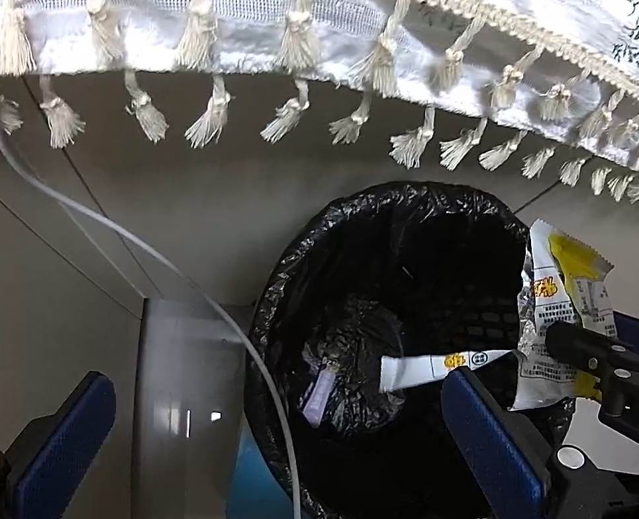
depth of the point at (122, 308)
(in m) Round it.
About 0.59 meters from the camera.
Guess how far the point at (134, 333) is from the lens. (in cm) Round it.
I'd say 67 centimeters.
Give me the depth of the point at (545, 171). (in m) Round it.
I'd estimate 0.29 meters.
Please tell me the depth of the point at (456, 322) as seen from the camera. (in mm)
Looks like 438 millimeters.
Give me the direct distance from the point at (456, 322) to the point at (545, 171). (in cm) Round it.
I'd say 21 centimeters.
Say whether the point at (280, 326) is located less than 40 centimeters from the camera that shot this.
yes
